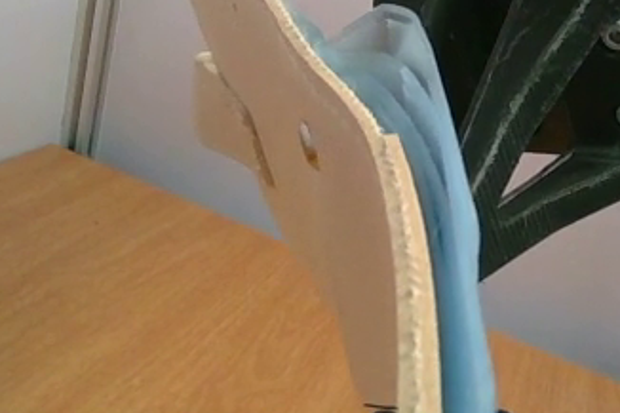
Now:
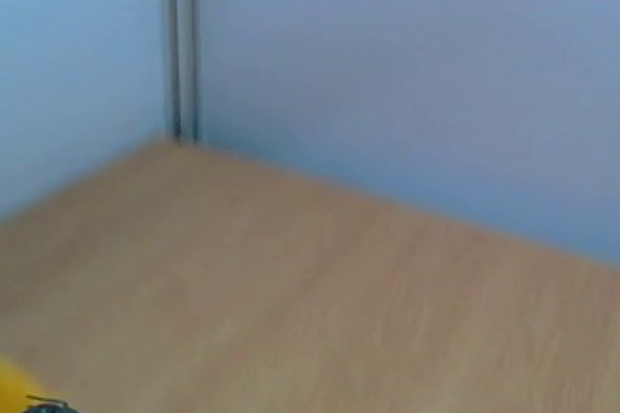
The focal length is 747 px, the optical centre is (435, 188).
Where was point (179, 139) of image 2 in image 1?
[73, 151]
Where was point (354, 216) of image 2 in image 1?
[240, 248]
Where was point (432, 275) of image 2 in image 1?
[308, 312]
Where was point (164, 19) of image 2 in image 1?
[77, 34]
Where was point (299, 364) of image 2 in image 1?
[173, 383]
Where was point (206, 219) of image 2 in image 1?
[94, 234]
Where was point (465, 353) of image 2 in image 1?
[330, 387]
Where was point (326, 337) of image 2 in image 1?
[201, 360]
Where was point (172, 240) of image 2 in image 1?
[57, 251]
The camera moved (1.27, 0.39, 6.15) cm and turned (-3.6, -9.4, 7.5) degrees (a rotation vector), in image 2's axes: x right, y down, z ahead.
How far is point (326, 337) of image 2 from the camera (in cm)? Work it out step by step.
In image 1: (201, 360)
Lens distortion: small
With the camera's turn undone = (201, 360) rotated by (3.6, 9.4, -7.5) degrees = (352, 326)
Shift in x = 352 − 326 = 26 px
Pixels from centre = 352 − 435 = -83 px
Depth = (focal length × move right − pixels from centre × move ahead) ÷ shift = (747 × 1.27 − (-83) × 6.15) ÷ 26 = (948.69 − (-510.45)) ÷ 26 = 1459.14 ÷ 26 = 56.1 cm
